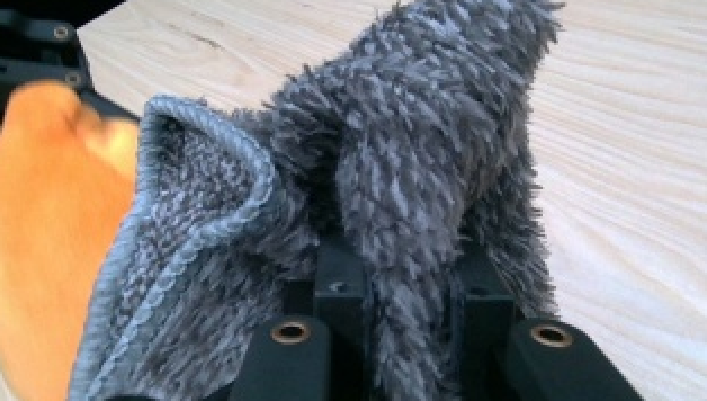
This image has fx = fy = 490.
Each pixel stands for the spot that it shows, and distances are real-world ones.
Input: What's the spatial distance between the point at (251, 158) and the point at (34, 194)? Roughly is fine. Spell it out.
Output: six centimetres
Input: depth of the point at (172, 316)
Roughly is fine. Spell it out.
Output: nine centimetres
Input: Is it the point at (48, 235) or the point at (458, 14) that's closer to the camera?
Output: the point at (458, 14)
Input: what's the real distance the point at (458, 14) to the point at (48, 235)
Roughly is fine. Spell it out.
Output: ten centimetres
